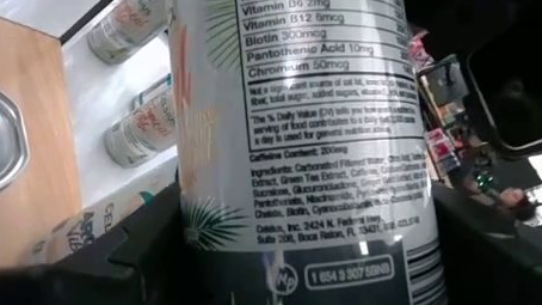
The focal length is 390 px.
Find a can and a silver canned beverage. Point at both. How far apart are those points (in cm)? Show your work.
Can: at (315, 272), depth ≈ 6.5 cm
Silver canned beverage: at (133, 25), depth ≈ 45.3 cm
Gap in the image plane ≈ 21.8 cm
Depth gap = 45.3 - 6.5 = 38.8 cm
Straight-line distance = √(gap in the image plane² + depth gap²) = √(21.8² + 38.8²) = 44.5 cm
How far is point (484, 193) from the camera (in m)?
3.33
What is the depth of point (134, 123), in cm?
41.0
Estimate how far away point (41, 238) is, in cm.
26.7
